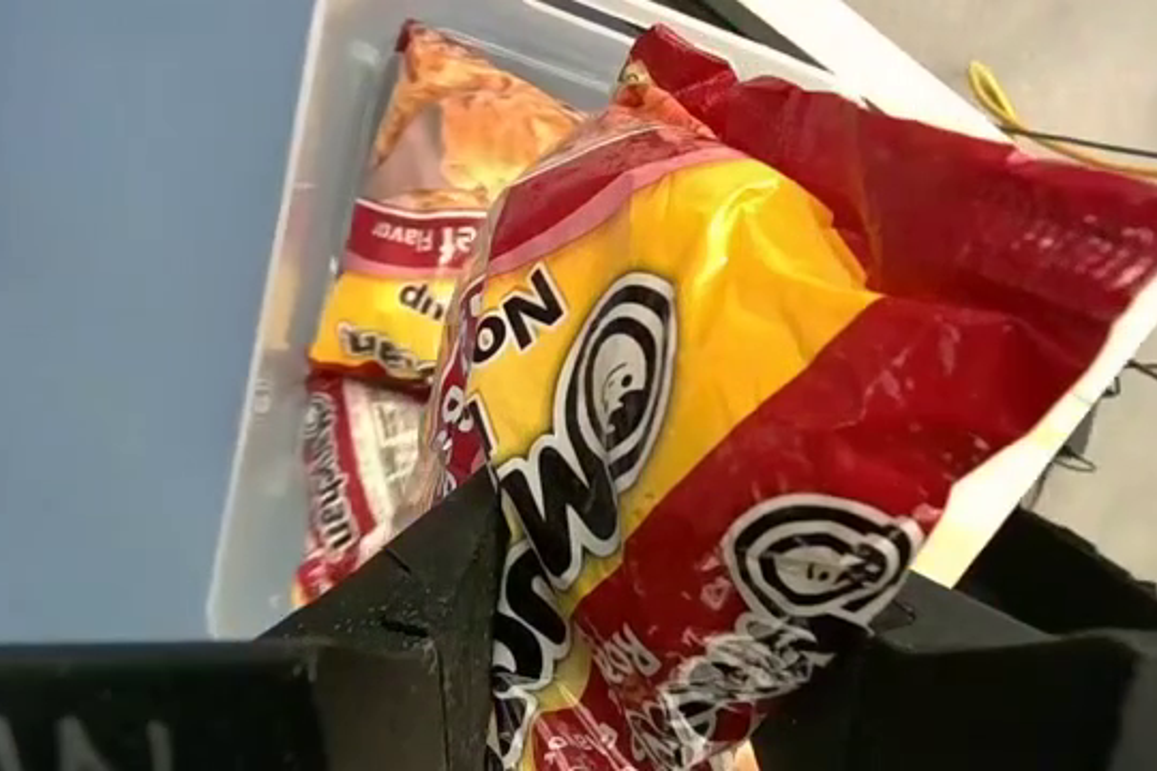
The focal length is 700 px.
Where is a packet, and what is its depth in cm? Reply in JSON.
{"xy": [474, 125], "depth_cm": 20.3}
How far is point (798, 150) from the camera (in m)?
0.077
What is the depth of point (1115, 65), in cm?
100.6
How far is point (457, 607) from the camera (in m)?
0.067
